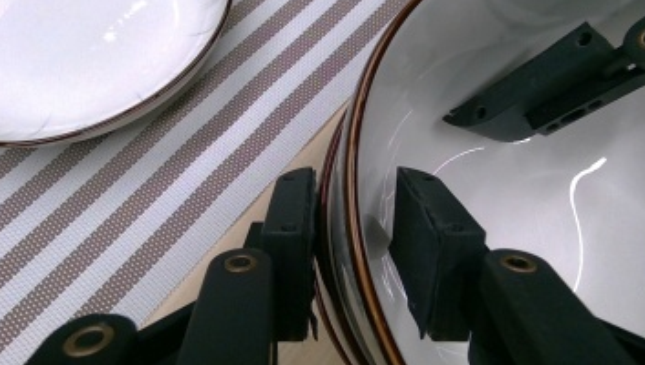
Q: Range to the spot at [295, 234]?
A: 7.6 cm.
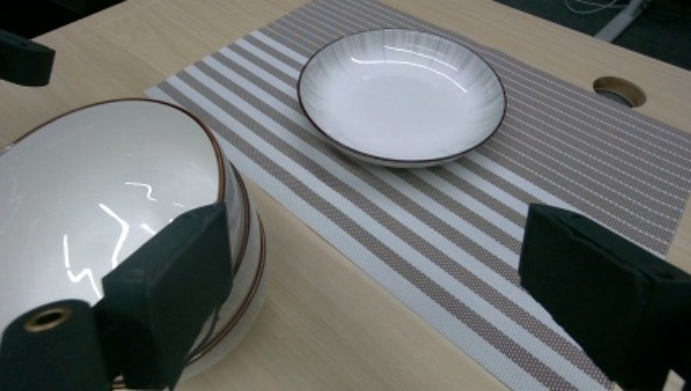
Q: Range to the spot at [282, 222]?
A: 27.0 cm.
